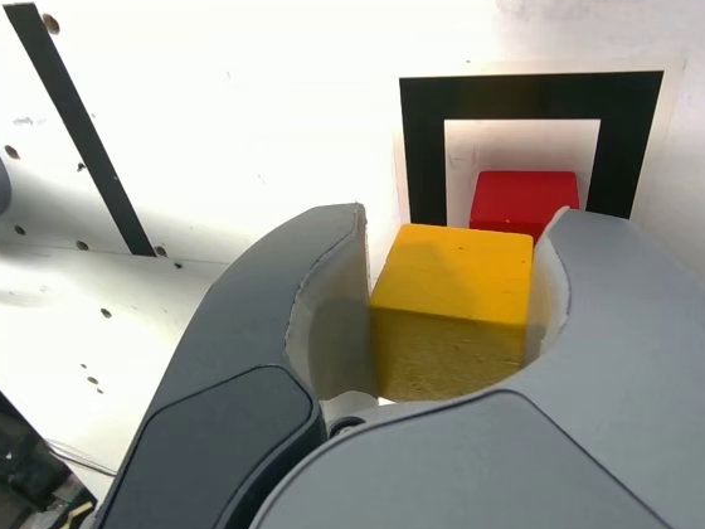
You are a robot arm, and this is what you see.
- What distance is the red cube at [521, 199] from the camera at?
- Around 19.1 centimetres.
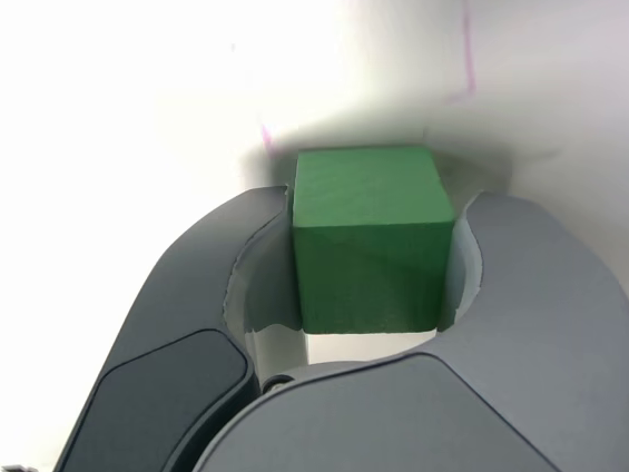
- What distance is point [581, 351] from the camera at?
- Around 6.3 centimetres.
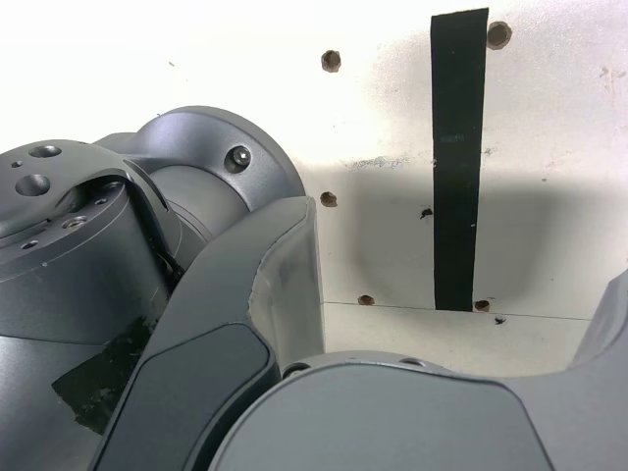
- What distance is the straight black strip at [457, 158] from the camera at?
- Around 17.0 centimetres.
